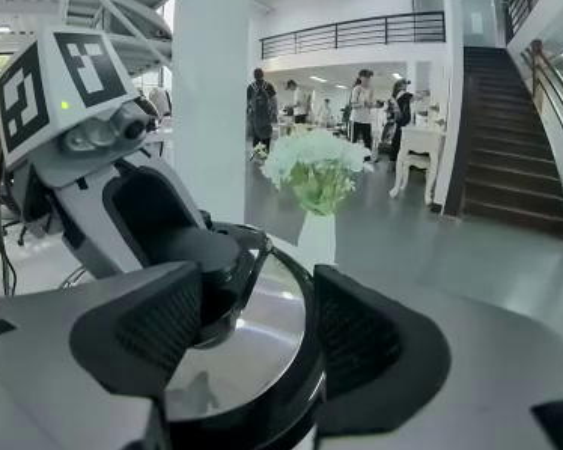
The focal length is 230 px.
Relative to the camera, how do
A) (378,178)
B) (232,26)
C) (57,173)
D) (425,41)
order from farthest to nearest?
1. (425,41)
2. (378,178)
3. (232,26)
4. (57,173)

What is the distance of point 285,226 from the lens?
6.597 ft

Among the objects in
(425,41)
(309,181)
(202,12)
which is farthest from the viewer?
(425,41)

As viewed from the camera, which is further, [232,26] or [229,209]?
[229,209]

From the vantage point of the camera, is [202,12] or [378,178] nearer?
[202,12]

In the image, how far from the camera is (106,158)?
129 mm

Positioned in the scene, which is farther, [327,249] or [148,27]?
[148,27]

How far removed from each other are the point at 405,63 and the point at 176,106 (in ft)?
20.846

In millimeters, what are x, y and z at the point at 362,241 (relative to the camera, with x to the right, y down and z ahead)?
(626, 144, 1807)

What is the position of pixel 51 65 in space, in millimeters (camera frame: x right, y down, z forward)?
(-121, -73, 64)

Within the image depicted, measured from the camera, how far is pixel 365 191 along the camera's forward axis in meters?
2.694

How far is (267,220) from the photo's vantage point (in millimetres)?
2101

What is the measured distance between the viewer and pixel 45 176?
0.288ft

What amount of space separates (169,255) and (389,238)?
1.899m

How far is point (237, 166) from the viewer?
0.967 meters

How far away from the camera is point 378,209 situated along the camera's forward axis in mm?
2259

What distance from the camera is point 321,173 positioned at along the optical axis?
336 millimetres

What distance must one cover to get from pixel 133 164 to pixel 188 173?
76.8 centimetres

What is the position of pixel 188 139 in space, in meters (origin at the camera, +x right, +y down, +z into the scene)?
(-0.362, -0.321, 0.795)

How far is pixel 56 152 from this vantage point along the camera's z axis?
0.094 meters

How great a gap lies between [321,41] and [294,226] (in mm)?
6390

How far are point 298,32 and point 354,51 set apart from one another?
78.91 inches

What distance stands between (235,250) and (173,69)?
917 mm
